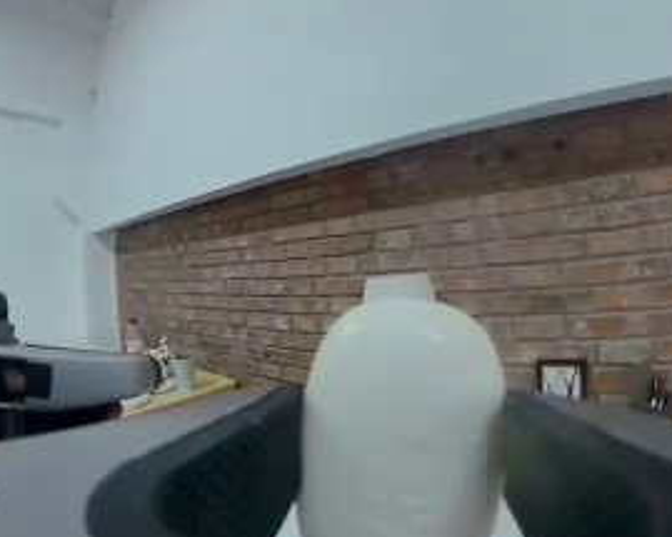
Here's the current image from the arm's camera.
Q1. how far away is the pale bar seen at column 403, row 438 from the camera in this shot
Use cm. Tell me briefly.
A1. Somewhere near 9.1 centimeters.

Q2. how far away is the surface at column 223, row 233 from the camera in this shot
Use cm. Tell me briefly.
A2. Somewhere near 145.5 centimeters.

Q3. how far away is the surface at column 358, row 380 from the camera in this shot
Use cm. Tell me briefly.
A3. Somewhere near 9.4 centimeters.

Q4. how far away is the surface at column 173, row 156 from the camera in this shot
Use cm. Tell me briefly.
A4. Somewhere near 141.7 centimeters.

Q5. how far away is the surface at column 445, row 231 from the camera in this shot
Use cm. Tell me briefly.
A5. Somewhere near 88.2 centimeters.

Q6. how far away is the surface at column 588, row 293 from the camera in this shot
Use cm. Tell me briefly.
A6. Somewhere near 67.8 centimeters.

